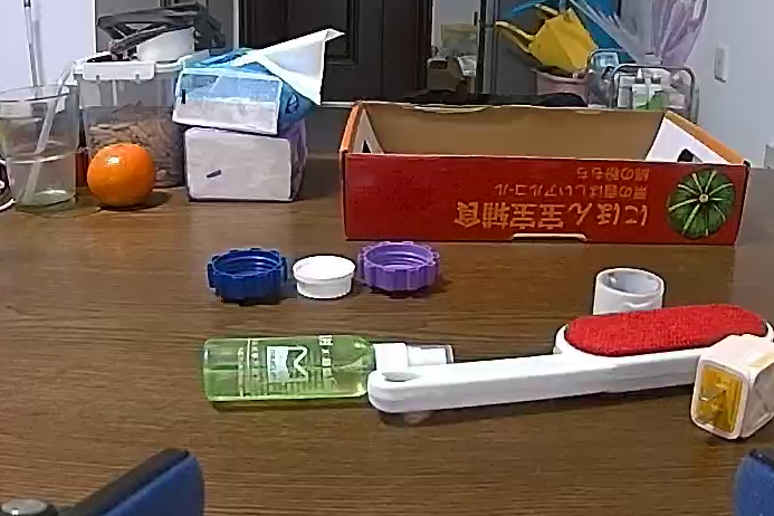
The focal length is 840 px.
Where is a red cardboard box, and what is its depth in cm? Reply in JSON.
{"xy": [441, 174], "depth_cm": 63.6}
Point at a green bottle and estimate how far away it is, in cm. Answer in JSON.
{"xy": [305, 365], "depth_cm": 41.2}
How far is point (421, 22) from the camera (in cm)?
495.9
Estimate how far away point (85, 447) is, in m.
0.369
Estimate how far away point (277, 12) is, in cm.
484.9
